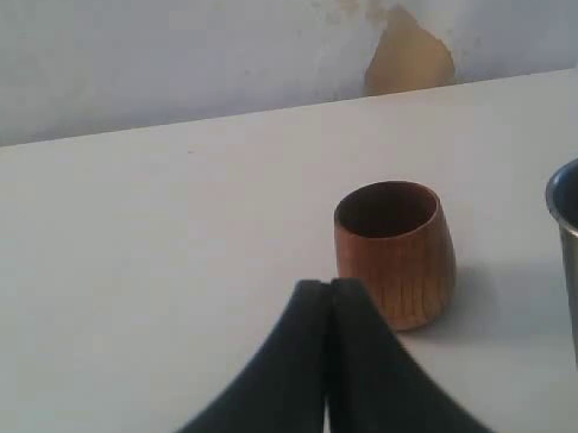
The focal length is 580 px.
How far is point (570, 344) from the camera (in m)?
0.338
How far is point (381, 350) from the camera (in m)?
0.087
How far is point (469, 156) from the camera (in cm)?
55.3
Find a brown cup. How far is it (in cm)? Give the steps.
Position in the image: (394, 244)
Edges: (380, 182), (409, 329)
Size in the image = √((409 - 380)² + (329 - 182)²) = 150 px
Actual size ≈ 9.2 cm
Distance from the camera = focal length × actual size / size in the image = 580 × 9.2 / 150 = 35.6 cm
